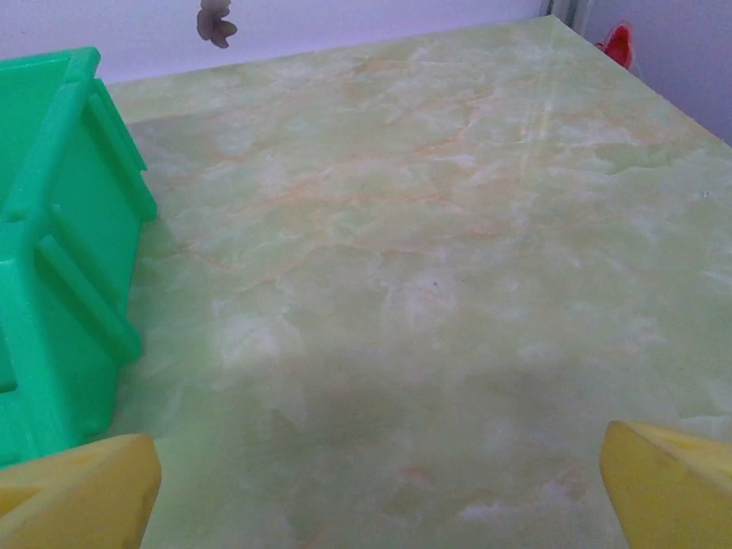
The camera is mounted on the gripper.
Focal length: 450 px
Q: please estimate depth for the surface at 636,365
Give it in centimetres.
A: 16.9 cm
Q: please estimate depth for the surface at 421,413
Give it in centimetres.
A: 16.2 cm
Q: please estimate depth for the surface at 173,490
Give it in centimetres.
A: 15.0 cm
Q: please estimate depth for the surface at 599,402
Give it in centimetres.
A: 16.1 cm
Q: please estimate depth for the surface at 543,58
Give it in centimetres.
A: 33.8 cm
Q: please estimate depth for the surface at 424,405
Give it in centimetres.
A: 16.4 cm
